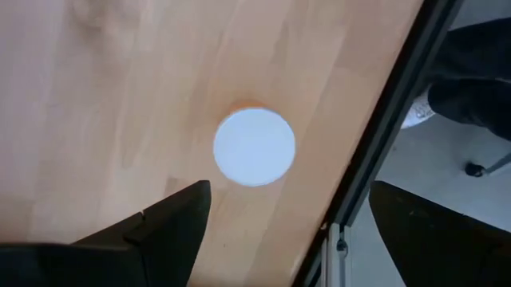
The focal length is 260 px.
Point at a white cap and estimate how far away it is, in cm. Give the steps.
Pixel: (254, 138)
Edge pixels: (213, 147), (295, 147)
Apparent size = 295 - 213 = 82 px
True size ~ 4.5 cm
Distance = focal length * true size / apparent size = 260 * 4.5 / 82 = 14.3 cm
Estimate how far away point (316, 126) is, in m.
0.21
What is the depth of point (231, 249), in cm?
23.0
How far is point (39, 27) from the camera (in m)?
0.17
